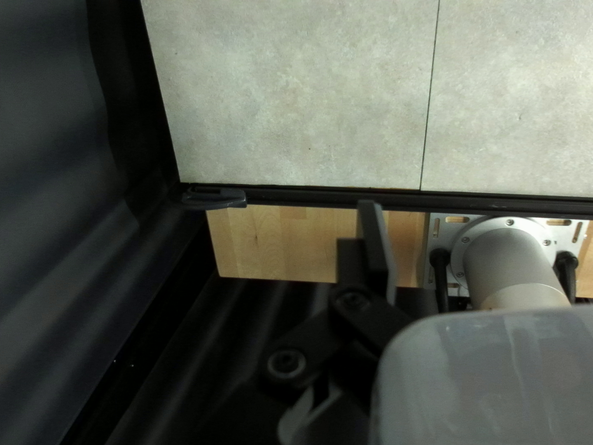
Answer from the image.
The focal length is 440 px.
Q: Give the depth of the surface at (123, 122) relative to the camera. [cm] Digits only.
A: 69.7
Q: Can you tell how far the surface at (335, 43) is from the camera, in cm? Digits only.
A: 45.4
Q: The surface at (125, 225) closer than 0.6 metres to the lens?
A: no
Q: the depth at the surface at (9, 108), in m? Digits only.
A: 0.485
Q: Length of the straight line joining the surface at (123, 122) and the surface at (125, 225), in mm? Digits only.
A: 176
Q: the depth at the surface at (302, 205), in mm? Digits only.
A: 552
